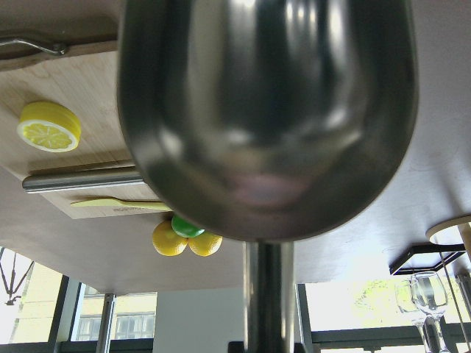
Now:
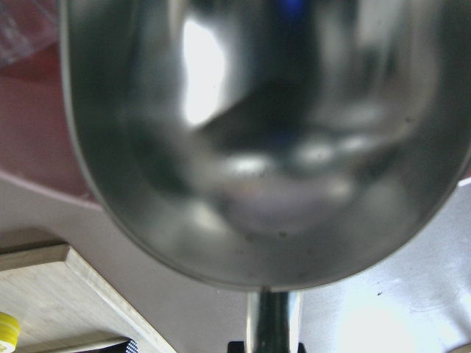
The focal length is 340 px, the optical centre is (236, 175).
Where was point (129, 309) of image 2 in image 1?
hidden
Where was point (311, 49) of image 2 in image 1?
moved
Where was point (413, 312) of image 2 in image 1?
[411, 171]
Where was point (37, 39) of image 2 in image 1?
out of view
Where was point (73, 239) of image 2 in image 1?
hidden
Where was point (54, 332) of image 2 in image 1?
[107, 140]
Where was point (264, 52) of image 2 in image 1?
moved
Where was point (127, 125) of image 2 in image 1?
moved
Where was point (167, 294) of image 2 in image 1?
hidden
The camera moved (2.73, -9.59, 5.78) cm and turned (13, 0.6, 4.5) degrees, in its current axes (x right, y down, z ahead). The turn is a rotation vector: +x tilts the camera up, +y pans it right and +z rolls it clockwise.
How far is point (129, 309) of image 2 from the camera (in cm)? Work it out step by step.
In image 1: hidden, so can't triangulate
Estimated depth ≈ 34.8 cm
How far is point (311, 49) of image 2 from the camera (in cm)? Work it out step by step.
In image 1: it moved, so can't triangulate
Estimated depth ≈ 8.2 cm
